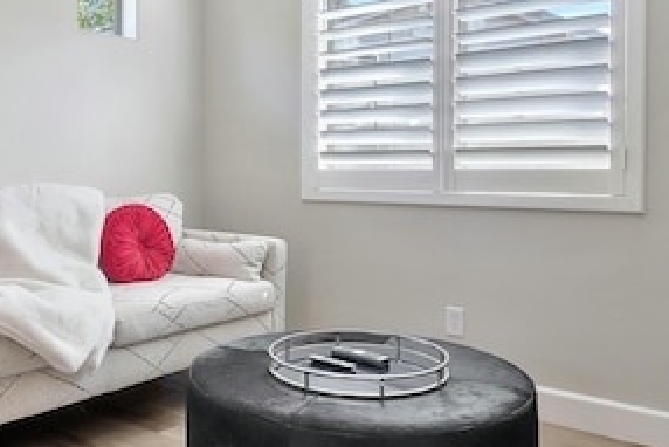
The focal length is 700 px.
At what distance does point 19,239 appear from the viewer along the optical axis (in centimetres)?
266

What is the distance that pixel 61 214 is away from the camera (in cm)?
287

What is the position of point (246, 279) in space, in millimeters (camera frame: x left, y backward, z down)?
(414, -3164, 252)

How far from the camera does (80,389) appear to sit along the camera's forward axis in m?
2.37

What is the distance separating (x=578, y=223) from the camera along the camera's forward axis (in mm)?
2892

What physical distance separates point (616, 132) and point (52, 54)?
97.5 inches

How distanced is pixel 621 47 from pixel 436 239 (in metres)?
1.07

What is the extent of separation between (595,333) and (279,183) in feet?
5.43

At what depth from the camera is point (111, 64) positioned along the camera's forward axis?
3.45 metres

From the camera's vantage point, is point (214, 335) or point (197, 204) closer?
point (214, 335)

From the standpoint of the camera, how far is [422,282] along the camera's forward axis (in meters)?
3.27

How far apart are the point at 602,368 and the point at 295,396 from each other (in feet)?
5.12

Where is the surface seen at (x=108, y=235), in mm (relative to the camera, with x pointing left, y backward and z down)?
(1019, -3016, 51)

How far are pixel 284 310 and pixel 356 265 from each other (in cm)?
42

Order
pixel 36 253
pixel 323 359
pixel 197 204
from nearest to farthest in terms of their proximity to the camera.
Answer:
pixel 323 359, pixel 36 253, pixel 197 204

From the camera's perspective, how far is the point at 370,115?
3368 mm

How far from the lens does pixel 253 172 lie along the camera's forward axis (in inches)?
150

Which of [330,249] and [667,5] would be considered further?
[330,249]

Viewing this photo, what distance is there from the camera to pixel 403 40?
128 inches

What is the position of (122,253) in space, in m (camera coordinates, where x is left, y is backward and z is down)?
(0.94, -2.98, 0.13)

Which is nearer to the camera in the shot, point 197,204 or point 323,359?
point 323,359

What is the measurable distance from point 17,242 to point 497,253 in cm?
199

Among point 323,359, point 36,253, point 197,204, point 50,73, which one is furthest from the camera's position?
point 197,204
